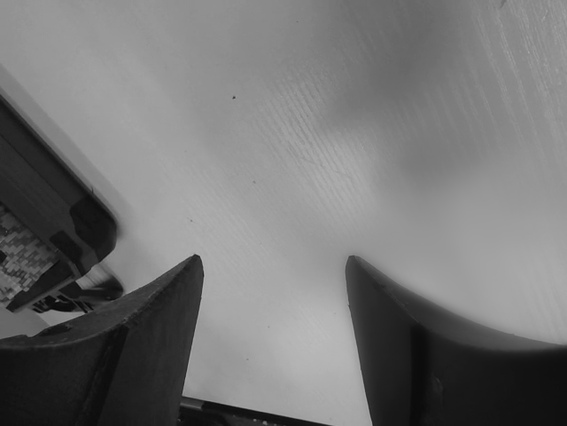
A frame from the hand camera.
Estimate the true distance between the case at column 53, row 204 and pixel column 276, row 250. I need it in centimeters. 18.0
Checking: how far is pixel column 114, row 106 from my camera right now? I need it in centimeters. 21.4
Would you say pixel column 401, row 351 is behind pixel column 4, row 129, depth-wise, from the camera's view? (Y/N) N.
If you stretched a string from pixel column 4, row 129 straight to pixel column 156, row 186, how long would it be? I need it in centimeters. 12.8
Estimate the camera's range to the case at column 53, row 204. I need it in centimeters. 26.6
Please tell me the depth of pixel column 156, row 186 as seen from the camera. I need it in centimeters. 24.5
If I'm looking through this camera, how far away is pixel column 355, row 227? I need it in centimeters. 18.8
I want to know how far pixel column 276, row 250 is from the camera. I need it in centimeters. 22.9
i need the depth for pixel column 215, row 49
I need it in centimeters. 16.1
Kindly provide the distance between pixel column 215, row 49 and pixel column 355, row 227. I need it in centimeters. 11.3
